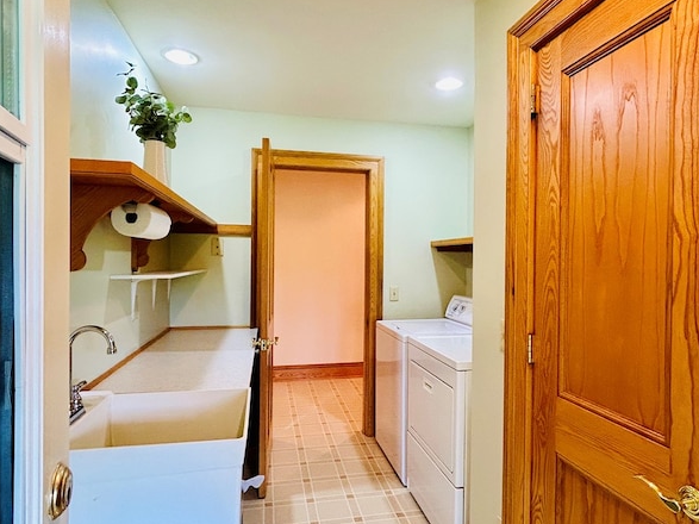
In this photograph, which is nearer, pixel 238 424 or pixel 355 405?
pixel 238 424

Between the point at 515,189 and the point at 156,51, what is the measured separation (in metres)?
1.81

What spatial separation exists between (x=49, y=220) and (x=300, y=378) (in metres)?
4.09

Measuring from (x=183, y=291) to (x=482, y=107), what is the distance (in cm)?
220

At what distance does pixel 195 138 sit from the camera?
2.79 meters

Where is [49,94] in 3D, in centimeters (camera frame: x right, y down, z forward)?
(-44, -24, 61)

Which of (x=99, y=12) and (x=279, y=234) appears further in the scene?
(x=279, y=234)

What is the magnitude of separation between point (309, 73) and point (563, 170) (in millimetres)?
1566

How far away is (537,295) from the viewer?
1.25 m

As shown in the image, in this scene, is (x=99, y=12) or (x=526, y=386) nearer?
(x=526, y=386)

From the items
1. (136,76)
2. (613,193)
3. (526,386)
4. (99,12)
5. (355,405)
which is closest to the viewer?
(613,193)

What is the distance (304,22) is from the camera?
1.75m

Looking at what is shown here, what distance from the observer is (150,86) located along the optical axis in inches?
88.3

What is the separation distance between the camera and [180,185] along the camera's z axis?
9.18 feet

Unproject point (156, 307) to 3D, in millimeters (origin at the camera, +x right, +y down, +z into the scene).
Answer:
(-1139, 271, 2465)

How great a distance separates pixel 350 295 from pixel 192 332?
220cm

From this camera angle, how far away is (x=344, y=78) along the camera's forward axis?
7.54 feet

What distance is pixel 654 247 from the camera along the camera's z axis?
89 centimetres

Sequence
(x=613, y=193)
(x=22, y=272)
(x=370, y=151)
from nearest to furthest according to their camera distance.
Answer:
1. (x=22, y=272)
2. (x=613, y=193)
3. (x=370, y=151)

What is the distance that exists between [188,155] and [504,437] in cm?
250

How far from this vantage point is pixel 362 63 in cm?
212

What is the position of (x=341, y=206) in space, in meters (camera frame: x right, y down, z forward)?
(-0.09, -0.62, 4.56)

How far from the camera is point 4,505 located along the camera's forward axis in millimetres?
554
